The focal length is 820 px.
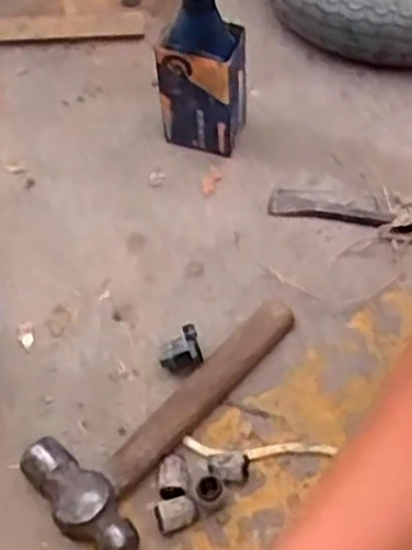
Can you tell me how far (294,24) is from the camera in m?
0.876

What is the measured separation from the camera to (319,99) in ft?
2.832

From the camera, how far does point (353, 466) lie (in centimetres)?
38.9

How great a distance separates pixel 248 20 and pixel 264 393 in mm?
472

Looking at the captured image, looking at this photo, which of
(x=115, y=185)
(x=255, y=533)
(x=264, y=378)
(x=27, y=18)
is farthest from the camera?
(x=27, y=18)

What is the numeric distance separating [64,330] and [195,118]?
239 mm

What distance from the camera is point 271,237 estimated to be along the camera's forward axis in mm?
776

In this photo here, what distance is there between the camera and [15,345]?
0.726 meters

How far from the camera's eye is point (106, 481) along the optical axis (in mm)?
624

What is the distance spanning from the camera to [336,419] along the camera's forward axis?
66.8cm

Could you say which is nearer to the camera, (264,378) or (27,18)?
(264,378)

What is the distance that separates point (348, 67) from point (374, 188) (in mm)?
167

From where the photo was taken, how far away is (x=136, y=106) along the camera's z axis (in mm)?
872

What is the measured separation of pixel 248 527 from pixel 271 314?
0.577ft

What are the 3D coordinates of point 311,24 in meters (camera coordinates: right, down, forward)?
(0.115, -0.271, 0.858)

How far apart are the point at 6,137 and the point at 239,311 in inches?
13.25

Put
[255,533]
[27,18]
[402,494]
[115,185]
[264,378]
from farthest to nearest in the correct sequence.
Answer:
[27,18]
[115,185]
[264,378]
[255,533]
[402,494]

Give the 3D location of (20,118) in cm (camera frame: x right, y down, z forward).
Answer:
(-20.6, -17.3, 88.9)

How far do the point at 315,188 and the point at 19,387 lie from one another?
0.336 metres

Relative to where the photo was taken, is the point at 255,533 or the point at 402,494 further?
the point at 255,533

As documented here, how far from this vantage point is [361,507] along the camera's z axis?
386mm

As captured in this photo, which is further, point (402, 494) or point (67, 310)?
point (67, 310)

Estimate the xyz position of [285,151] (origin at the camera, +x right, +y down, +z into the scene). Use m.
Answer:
(0.081, -0.126, 0.826)
